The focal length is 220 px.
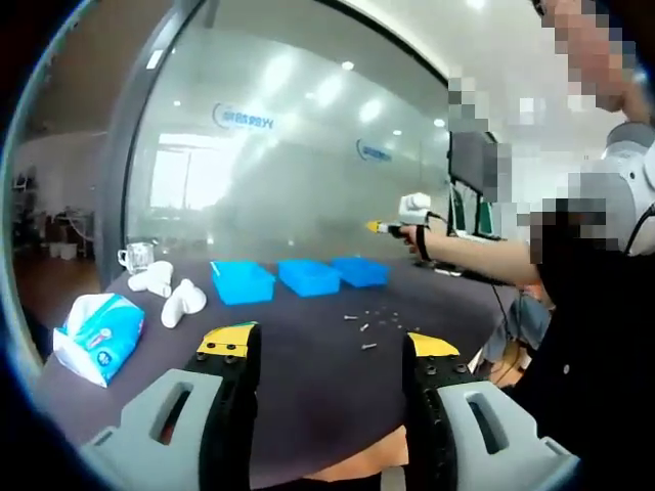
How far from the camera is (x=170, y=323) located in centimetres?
23.9

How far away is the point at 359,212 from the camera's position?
101.2 cm

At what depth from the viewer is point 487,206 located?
135.2 centimetres

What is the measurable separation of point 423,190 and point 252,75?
1.157m

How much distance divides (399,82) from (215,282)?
55.83 inches

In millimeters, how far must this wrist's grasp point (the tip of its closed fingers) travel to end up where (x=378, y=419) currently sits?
143

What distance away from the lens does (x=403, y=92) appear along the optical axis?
3.554 feet

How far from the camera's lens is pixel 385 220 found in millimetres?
1117

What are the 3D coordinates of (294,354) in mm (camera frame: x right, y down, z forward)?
(-54, 161, 266)

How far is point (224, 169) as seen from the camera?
0.652 meters

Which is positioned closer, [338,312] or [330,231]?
[338,312]

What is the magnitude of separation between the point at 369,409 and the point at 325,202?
805 mm

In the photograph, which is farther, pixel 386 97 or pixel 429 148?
pixel 429 148

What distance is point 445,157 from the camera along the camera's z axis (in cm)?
141.5

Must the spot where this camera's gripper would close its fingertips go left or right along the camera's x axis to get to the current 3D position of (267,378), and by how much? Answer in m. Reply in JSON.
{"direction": "left", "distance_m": 0.074}

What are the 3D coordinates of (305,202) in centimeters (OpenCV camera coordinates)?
(-11.0, -14.3, 84.8)

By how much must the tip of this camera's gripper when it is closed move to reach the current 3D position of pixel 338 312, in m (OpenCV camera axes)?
(0.013, 0.100, 0.297)

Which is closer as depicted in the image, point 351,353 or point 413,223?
point 351,353

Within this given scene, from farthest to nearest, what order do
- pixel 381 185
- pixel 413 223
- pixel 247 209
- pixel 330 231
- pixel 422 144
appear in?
pixel 422 144 → pixel 381 185 → pixel 330 231 → pixel 247 209 → pixel 413 223

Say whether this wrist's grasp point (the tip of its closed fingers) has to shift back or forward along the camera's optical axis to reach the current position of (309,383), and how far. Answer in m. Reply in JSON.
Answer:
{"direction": "forward", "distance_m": 0.087}

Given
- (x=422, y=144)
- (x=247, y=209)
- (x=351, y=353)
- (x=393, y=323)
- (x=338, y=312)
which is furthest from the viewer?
(x=422, y=144)

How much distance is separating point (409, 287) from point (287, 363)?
47.3 cm

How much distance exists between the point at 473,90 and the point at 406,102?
1293 millimetres

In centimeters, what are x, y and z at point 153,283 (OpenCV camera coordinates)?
(-39.0, 9.9, 34.0)

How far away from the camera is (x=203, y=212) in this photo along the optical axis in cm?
63.5

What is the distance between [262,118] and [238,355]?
821 millimetres

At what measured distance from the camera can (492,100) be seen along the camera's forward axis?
1.489 metres
